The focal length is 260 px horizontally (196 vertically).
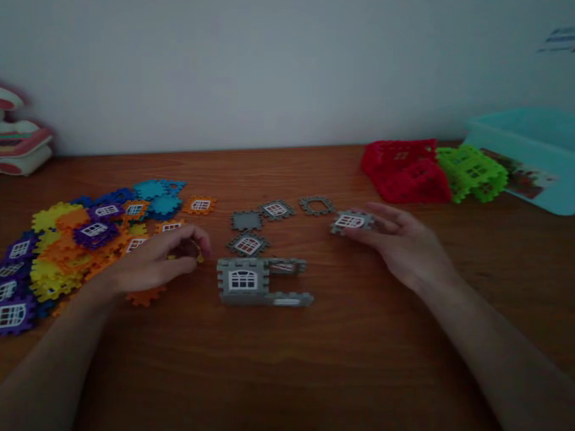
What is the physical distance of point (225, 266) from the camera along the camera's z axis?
27.3cm

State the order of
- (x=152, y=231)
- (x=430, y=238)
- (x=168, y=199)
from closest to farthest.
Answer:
1. (x=430, y=238)
2. (x=152, y=231)
3. (x=168, y=199)

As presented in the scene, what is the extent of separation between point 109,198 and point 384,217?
0.460m

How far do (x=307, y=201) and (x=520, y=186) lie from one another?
0.336 meters

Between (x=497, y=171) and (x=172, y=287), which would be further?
(x=497, y=171)

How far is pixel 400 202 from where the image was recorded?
1.644 ft

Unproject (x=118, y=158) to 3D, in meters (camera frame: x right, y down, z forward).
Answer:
(-0.412, -0.181, 0.558)

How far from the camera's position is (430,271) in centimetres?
30.6

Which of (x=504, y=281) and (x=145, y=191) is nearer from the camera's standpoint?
(x=504, y=281)

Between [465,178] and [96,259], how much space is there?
0.581 metres

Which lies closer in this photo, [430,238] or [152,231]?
[430,238]

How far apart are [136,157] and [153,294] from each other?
44.5cm

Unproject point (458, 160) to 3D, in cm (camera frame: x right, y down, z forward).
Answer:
(27.0, -12.2, 48.8)

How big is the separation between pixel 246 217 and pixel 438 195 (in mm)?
316

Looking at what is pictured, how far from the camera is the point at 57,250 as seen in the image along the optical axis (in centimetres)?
32.4

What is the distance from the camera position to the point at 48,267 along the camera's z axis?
0.303 metres

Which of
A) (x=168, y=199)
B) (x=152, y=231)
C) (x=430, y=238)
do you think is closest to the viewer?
(x=430, y=238)

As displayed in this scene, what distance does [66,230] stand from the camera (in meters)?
0.346

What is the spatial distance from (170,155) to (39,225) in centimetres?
33.0

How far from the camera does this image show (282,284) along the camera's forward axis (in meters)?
0.364

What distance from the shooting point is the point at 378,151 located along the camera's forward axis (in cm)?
52.2

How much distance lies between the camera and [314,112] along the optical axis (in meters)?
0.894

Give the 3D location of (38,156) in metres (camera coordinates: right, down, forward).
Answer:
(-0.546, -0.168, 0.459)
